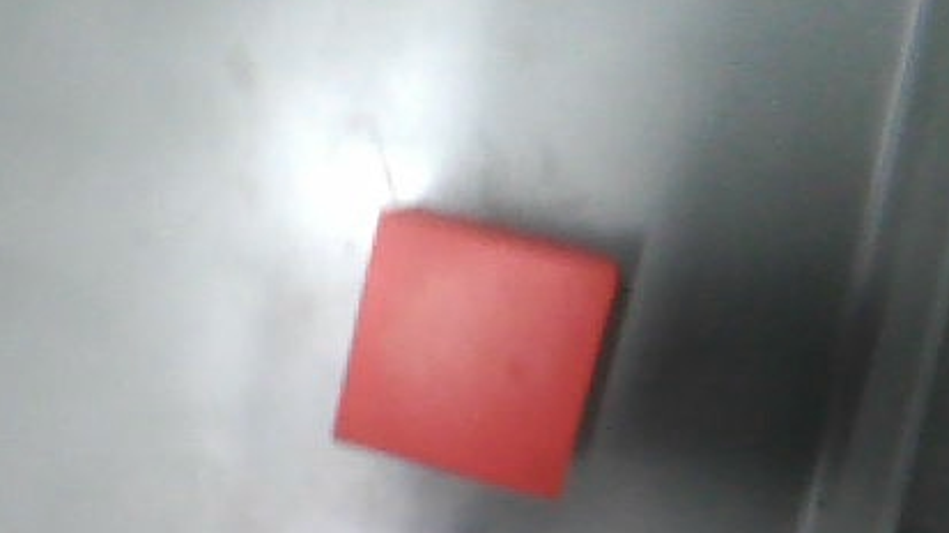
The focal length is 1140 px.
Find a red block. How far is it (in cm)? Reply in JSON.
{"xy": [483, 320], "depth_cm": 16.0}
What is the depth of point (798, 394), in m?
0.19
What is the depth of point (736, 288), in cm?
19.1
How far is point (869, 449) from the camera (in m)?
0.19
